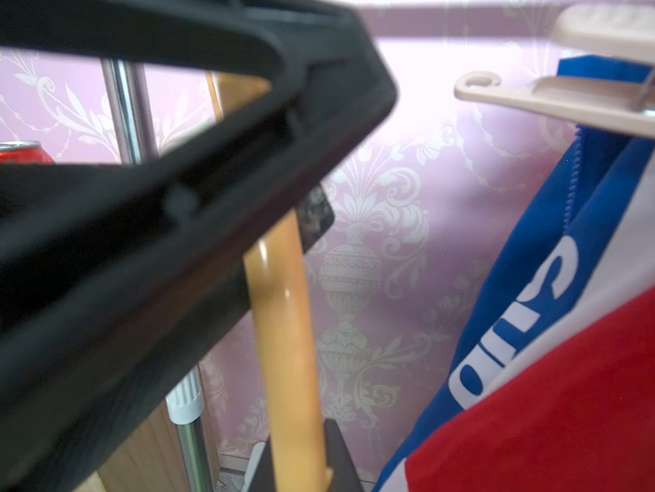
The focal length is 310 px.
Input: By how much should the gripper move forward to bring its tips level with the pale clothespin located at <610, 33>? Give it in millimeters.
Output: Approximately 30 mm.
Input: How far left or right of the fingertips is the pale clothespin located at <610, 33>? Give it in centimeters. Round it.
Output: 8 cm right.
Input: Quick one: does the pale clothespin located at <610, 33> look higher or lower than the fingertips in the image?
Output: Higher.
